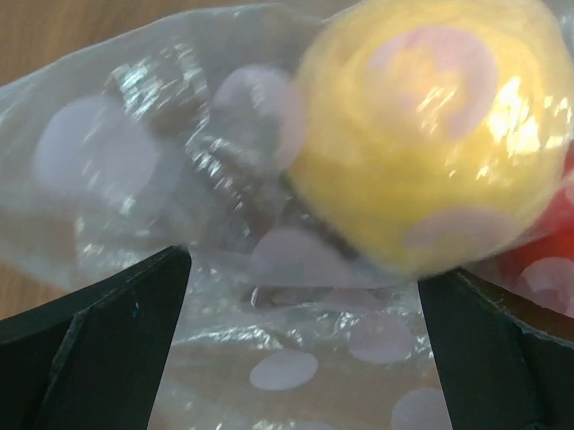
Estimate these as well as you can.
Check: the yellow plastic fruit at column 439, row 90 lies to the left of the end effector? Nope.
